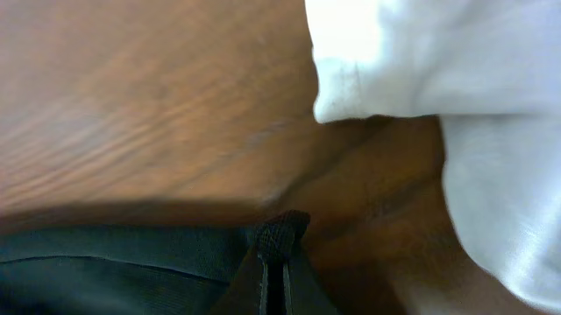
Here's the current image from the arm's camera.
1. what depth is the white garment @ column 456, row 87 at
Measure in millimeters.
I'd estimate 83 millimeters.
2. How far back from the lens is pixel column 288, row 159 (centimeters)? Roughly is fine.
I'd estimate 12 centimeters.
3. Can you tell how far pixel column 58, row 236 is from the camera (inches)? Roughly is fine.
Around 6 inches.
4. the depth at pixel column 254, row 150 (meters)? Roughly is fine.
I'd estimate 0.12 meters.
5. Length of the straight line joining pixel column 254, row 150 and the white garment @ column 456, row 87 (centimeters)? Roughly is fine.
About 8 centimeters.
